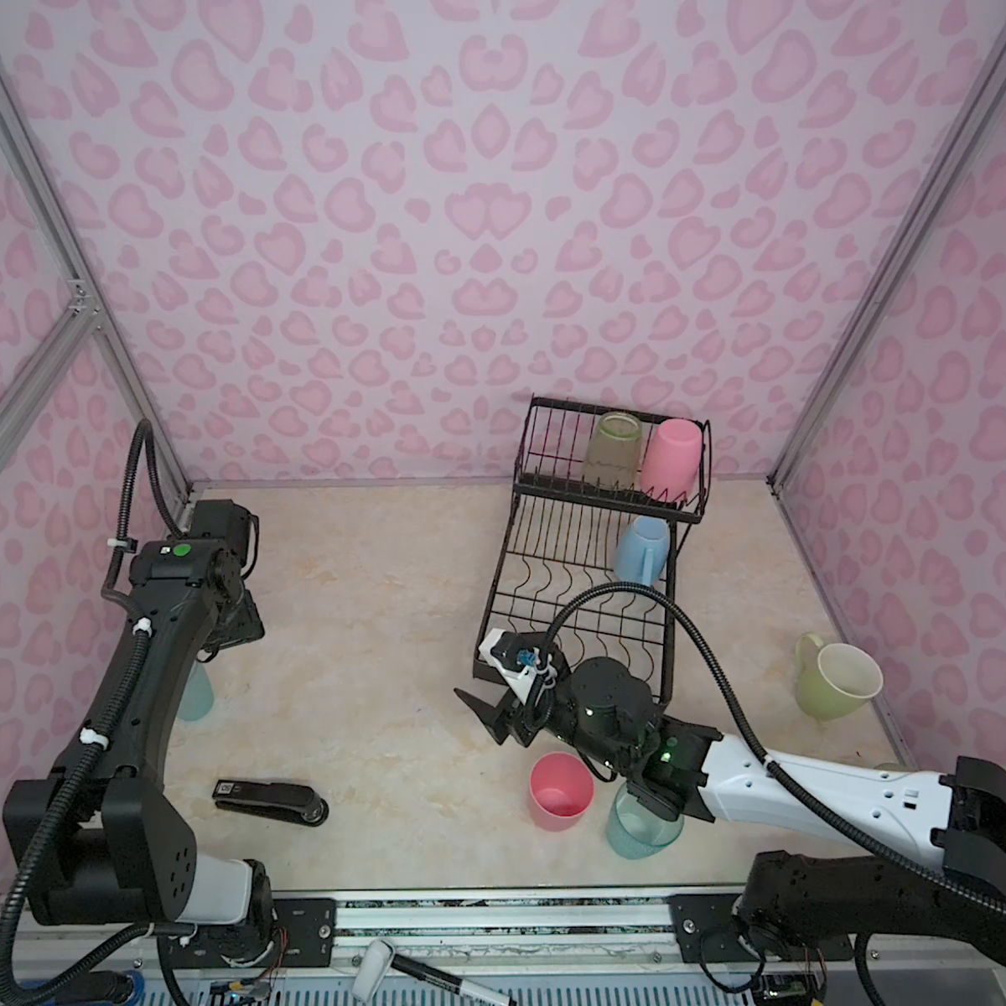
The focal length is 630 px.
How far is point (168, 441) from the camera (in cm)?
117.5
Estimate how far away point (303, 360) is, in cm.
105.9
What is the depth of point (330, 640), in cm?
102.0
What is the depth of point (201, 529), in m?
0.643
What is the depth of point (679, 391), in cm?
111.5
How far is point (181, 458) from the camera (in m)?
1.214
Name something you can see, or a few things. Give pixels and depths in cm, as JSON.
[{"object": "black wire dish rack", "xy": [706, 435], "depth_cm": 87.0}]
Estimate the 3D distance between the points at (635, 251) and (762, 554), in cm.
56.9
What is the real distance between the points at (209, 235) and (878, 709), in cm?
123.6
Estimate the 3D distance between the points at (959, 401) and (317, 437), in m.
0.991
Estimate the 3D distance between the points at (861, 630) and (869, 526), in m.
0.175
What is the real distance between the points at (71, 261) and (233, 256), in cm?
22.1
